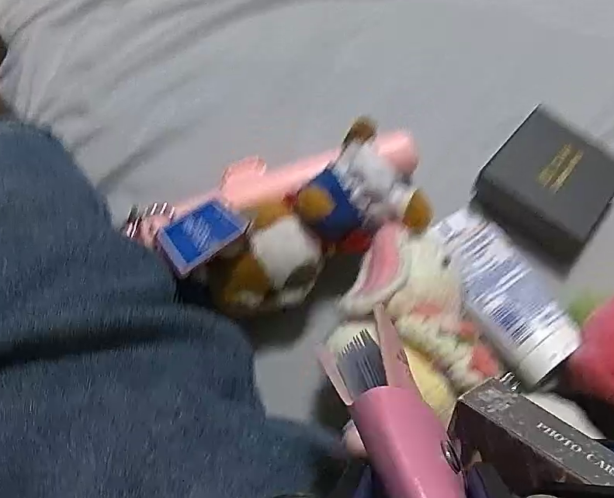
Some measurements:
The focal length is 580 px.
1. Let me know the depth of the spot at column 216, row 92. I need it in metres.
Approximately 0.405 m
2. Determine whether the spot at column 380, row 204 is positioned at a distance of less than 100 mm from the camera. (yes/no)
No
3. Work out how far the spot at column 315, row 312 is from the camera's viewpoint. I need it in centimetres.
Approximately 32.1 cm
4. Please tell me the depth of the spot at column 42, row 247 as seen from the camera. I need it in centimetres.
Approximately 24.2 cm
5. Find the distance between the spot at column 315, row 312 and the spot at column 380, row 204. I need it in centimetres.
Approximately 7.4 cm
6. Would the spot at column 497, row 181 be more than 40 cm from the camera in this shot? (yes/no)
No
